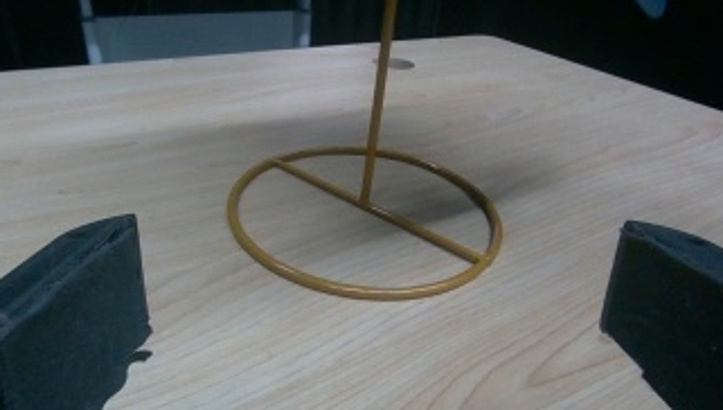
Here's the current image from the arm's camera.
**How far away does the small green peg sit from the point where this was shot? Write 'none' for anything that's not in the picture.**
none

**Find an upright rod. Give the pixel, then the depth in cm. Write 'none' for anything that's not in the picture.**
(381, 75), 25.2 centimetres

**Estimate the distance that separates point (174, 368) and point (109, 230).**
~12.2 centimetres

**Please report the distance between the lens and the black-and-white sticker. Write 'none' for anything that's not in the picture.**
none

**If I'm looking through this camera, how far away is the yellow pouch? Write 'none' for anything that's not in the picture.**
none

